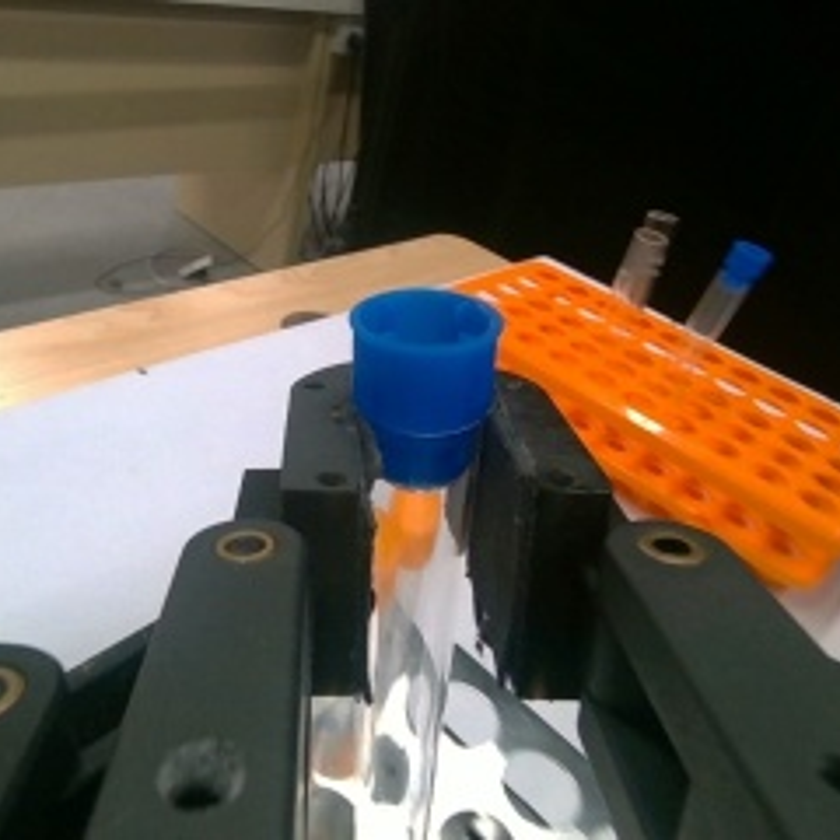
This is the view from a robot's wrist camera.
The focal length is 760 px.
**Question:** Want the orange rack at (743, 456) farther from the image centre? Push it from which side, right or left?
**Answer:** Left

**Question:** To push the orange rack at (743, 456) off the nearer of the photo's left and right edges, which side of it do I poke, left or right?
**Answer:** Left

